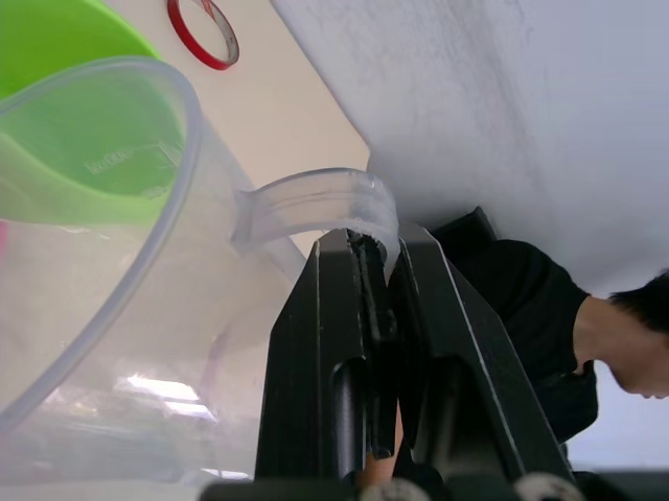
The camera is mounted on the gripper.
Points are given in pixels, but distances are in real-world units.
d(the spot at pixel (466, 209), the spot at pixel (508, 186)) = 103 mm
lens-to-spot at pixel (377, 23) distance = 565 mm
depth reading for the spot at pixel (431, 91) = 633 mm
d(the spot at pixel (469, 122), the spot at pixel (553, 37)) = 172 mm
